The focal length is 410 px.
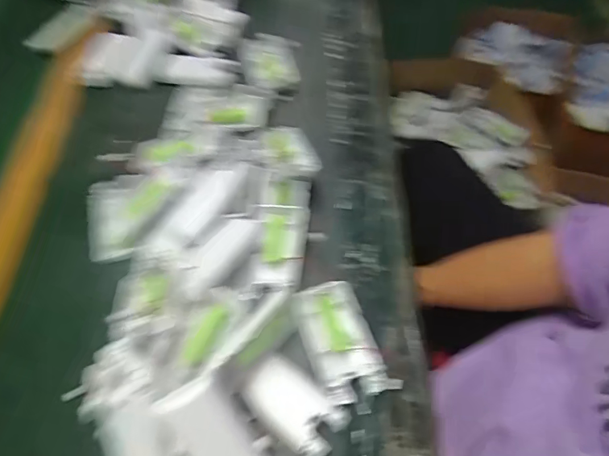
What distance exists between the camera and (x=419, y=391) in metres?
0.328

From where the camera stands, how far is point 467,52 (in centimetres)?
113.4

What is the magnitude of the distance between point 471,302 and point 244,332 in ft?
0.941

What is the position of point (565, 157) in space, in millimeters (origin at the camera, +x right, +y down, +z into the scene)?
(572, -155, 917)

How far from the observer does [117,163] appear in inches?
15.45

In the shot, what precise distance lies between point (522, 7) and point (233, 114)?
3.953 feet

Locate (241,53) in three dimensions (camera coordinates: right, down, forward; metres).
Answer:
(-0.079, -0.219, 0.512)

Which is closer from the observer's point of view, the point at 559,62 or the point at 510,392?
the point at 510,392

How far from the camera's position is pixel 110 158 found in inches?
15.35

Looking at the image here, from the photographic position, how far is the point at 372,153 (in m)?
0.447

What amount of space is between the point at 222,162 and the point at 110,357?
0.657 ft

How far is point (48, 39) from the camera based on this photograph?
0.564 meters

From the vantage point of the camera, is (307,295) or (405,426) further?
(307,295)

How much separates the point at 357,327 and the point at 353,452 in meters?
0.092

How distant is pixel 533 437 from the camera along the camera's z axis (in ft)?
0.935

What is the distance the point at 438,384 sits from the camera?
16.97 inches

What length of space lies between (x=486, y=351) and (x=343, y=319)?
0.575ft

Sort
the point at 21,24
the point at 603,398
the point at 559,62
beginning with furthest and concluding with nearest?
the point at 559,62 → the point at 21,24 → the point at 603,398

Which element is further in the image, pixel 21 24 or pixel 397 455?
pixel 21 24

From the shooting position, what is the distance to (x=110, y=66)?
508 mm

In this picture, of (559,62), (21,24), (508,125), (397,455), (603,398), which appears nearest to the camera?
(603,398)

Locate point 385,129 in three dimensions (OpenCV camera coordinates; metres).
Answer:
(0.091, -0.111, 0.462)

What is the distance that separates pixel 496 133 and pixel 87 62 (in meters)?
0.681
